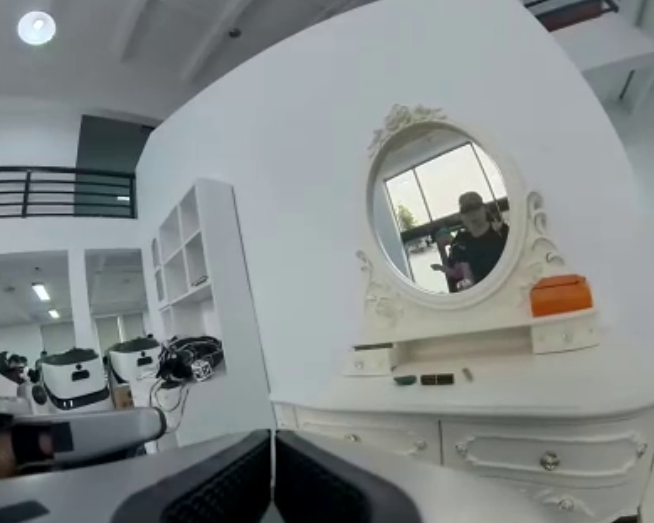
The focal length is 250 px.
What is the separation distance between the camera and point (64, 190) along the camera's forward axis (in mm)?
2396

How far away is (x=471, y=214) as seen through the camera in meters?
0.799

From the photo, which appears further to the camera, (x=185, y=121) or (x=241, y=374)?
(x=185, y=121)

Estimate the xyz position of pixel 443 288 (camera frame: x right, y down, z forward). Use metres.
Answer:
(0.387, 0.081, 0.832)

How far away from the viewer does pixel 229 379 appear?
1144 mm

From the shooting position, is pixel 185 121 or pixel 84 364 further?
pixel 185 121

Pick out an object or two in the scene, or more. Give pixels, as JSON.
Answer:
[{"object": "vanity", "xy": [530, 417]}]

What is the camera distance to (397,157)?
0.950 meters

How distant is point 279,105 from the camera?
1315 mm

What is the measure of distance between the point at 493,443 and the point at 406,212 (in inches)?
29.42

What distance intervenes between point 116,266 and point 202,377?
3.072m

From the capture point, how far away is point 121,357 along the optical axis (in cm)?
176.9

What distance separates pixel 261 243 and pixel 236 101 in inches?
41.87

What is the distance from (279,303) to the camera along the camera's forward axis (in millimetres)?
1292

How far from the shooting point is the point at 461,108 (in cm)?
76.0

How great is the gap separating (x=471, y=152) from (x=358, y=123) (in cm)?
45.2

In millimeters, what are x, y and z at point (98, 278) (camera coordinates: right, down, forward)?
(-3210, 125, 2726)

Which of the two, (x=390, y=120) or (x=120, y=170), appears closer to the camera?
(x=390, y=120)
